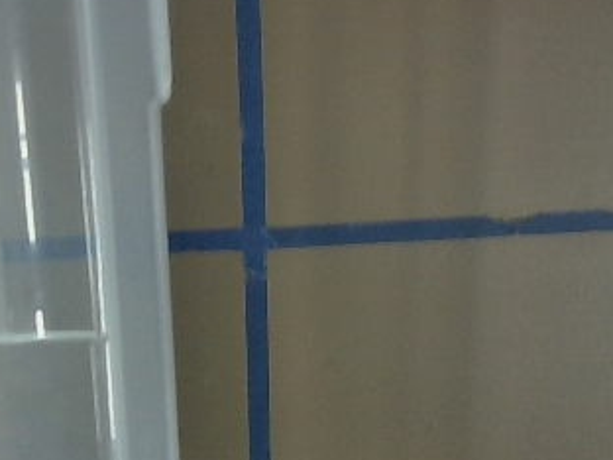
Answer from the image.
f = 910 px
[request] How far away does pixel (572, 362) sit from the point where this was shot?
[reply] The camera is 17.1 inches from pixel (572, 362).
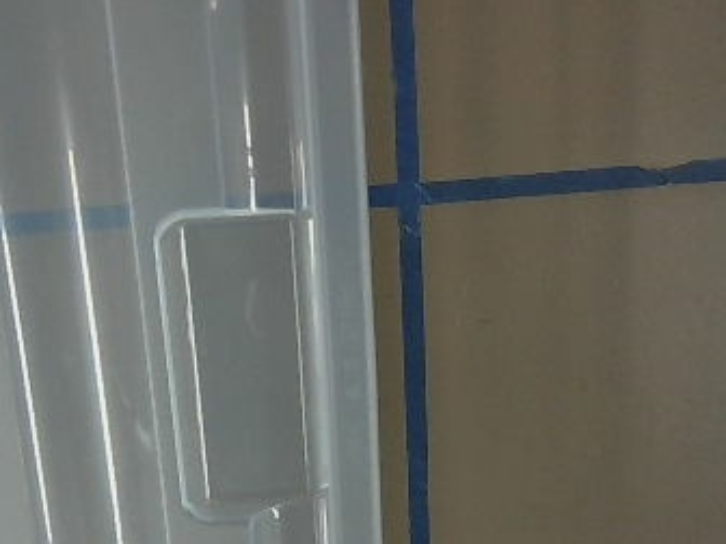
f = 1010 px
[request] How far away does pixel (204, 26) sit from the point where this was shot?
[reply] The camera is 16.6 inches from pixel (204, 26).
